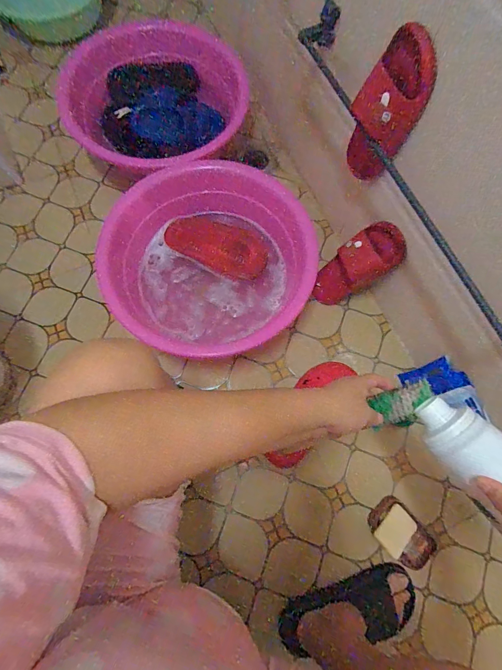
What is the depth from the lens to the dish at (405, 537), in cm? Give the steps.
Edge pixels: (375, 506), (426, 564)
Physical size parallel to the image plane ≈ 15.3 cm
Size in pixels = sqrt((426 - 375)^2 + (564 - 506)^2) = 77 px
Focal length ≈ 350 px
Depth = focal length * physical size / size in pixels = 350 * 15.3 / 77 = 69.5 cm
